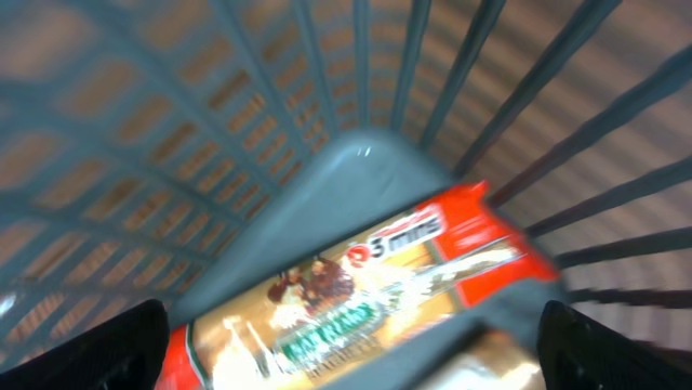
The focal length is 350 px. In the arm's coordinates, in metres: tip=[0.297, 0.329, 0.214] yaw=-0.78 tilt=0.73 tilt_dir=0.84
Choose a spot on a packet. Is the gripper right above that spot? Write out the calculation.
Packet: at (320, 319)
Going straight down, the gripper lands at: (354, 305)
Error right in the image ≈ -0.023 m
Error up in the image ≈ -0.009 m
Image right, in the arm's axes = (cos(yaw), sin(yaw)) = (cos(-0.78), sin(-0.78)) = (0.711, -0.703)
Image up, in the arm's axes = (-sin(yaw), cos(yaw)) = (0.703, 0.711)
Move = error right × image right + error up × image up = -0.023 × (0.711, -0.703) + (-0.009) × (0.703, 0.711) = (-0.023, 0.010) m
Goal = tip + move = (0.297, 0.329) + (-0.023, 0.010) = (0.274, 0.339) m
Distance to move = √((-0.023)² + 0.010²) = 0.025 m
Lined up (within 0.02 m)? 0.025 ≥ 0.02, so no
